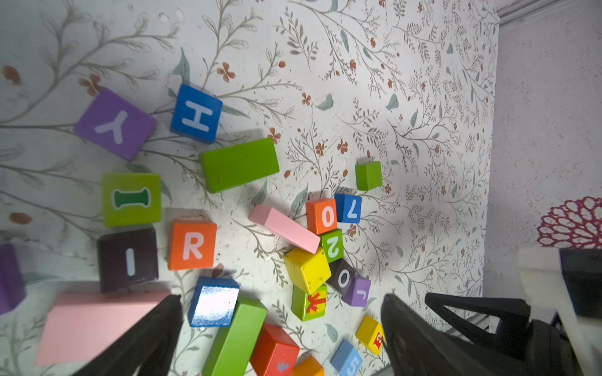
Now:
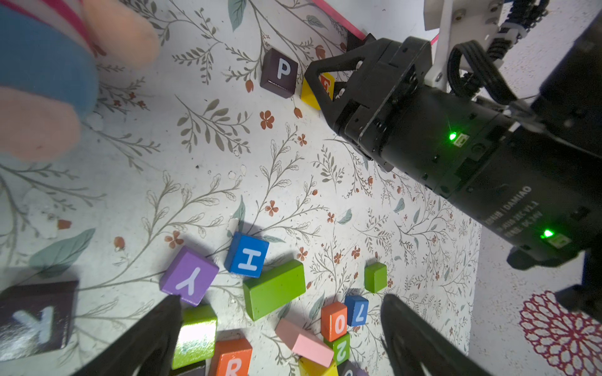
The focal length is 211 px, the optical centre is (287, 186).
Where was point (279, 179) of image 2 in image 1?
[232, 37]
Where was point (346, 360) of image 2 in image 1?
[340, 258]
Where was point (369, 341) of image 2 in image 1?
[369, 248]
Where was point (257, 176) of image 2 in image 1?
[201, 28]
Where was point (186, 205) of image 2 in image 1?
[103, 44]
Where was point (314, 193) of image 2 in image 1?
[281, 65]
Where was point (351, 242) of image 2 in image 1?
[336, 134]
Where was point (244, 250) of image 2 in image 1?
[187, 103]
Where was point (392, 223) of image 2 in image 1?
[384, 121]
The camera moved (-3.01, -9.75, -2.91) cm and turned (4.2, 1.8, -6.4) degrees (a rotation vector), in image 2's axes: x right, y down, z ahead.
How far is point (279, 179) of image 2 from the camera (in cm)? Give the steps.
In image 1: (232, 37)
Lens distortion: small, but non-square pixels can throw off triangulation
Depth ≈ 20.6 cm
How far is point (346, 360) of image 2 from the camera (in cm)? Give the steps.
In image 1: (340, 258)
Lens distortion: small, but non-square pixels can throw off triangulation
Depth ≈ 25.0 cm
